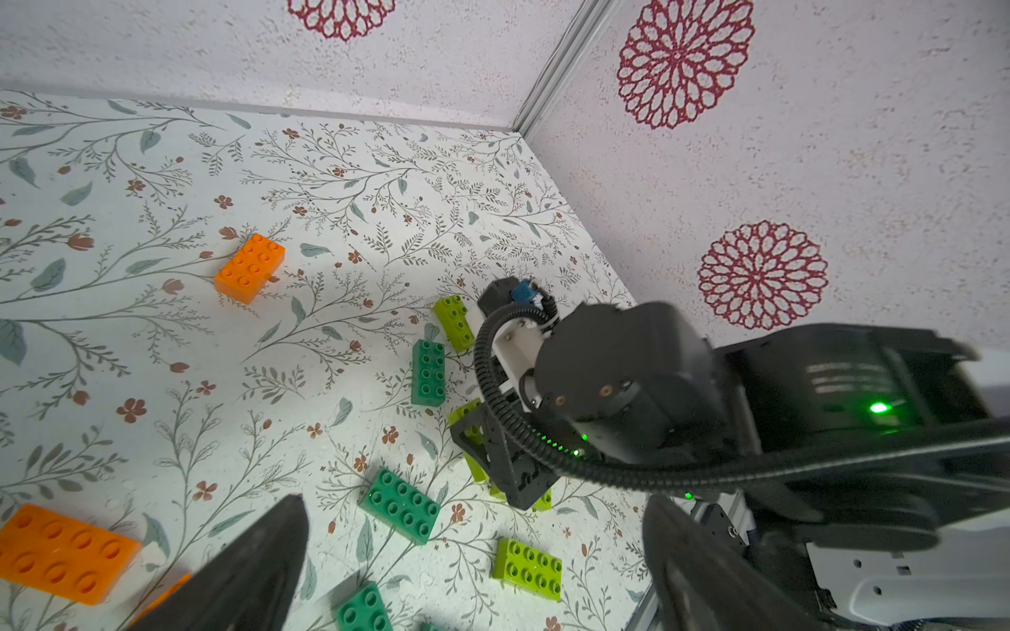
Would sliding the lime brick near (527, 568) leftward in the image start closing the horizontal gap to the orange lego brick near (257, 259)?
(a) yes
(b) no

a

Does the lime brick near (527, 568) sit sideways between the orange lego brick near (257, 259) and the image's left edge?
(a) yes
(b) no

b

